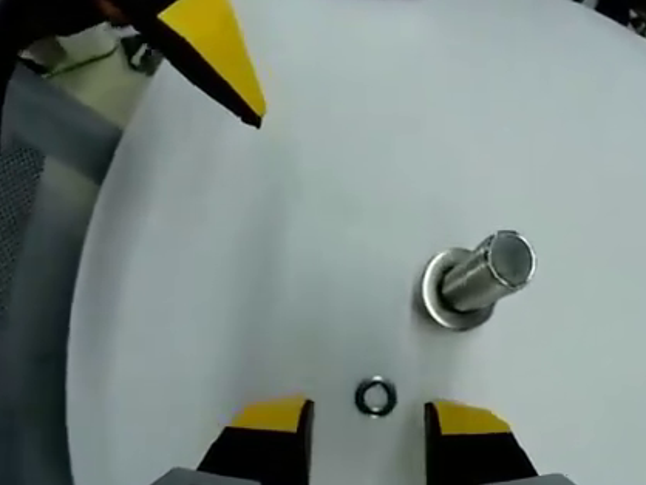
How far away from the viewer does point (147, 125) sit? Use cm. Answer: Approximately 20.5 cm.
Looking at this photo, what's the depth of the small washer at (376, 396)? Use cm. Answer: About 13.5 cm.
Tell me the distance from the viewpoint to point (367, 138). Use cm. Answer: Approximately 17.9 cm.
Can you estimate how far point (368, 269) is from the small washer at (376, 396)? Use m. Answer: I get 0.060 m.
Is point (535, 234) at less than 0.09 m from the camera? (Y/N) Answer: N
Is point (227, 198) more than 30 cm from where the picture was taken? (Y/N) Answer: N
